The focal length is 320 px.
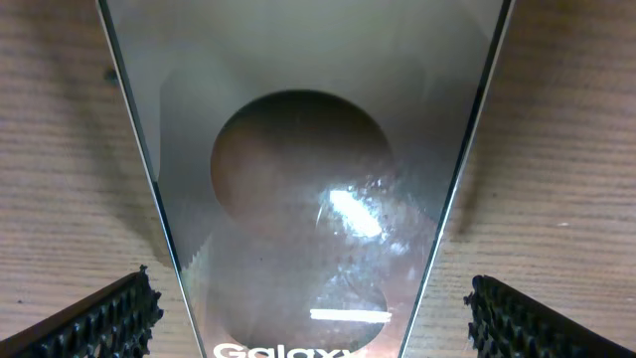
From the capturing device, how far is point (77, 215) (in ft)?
0.311

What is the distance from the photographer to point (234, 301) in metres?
0.106

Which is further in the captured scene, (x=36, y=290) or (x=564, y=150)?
(x=36, y=290)

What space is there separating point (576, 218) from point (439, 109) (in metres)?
0.068

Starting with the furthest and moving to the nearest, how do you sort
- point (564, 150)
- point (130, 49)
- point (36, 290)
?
point (36, 290)
point (564, 150)
point (130, 49)

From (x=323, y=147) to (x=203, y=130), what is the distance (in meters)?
0.028

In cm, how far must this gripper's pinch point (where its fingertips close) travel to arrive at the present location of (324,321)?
2.4

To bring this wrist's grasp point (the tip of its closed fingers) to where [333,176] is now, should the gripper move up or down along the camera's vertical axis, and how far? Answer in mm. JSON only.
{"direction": "up", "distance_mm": 34}

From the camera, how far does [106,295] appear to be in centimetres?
7.7

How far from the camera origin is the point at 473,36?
0.209ft

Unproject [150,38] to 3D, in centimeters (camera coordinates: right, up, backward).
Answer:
(-3.3, 2.8, -6.3)

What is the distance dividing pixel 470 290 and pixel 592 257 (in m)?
0.042

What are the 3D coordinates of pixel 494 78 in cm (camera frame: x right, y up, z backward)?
(4.2, 2.4, -7.7)

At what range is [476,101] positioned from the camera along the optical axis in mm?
71

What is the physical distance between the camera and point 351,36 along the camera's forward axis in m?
0.063

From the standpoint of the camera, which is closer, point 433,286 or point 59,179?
point 59,179

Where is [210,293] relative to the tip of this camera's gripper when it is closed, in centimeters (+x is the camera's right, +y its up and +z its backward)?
(-3.5, -0.3, -0.8)

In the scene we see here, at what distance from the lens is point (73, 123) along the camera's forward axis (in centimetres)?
7.9

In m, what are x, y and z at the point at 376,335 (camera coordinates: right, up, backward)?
(0.020, -0.058, -0.118)

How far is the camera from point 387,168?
80 mm

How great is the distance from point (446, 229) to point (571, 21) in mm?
61

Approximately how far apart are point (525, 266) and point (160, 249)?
12.3 centimetres

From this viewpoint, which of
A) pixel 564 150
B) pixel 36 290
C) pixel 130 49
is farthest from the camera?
pixel 36 290

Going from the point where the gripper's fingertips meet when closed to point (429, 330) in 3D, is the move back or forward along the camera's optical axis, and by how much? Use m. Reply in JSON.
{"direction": "forward", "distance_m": 0.037}

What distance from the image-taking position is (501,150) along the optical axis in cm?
8.7

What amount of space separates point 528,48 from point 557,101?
1.7 cm

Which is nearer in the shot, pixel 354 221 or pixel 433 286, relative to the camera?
pixel 354 221
